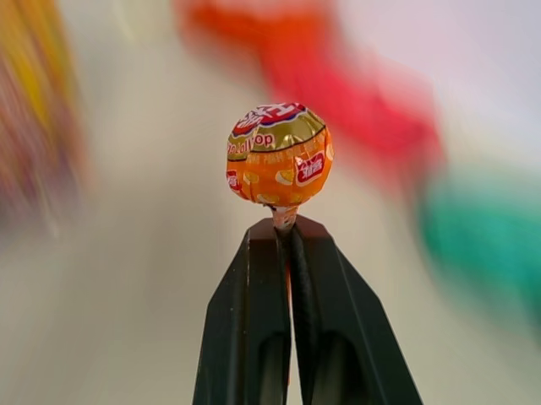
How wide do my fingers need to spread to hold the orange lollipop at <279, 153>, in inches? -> 1.1 in
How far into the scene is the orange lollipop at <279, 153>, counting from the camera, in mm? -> 80 mm
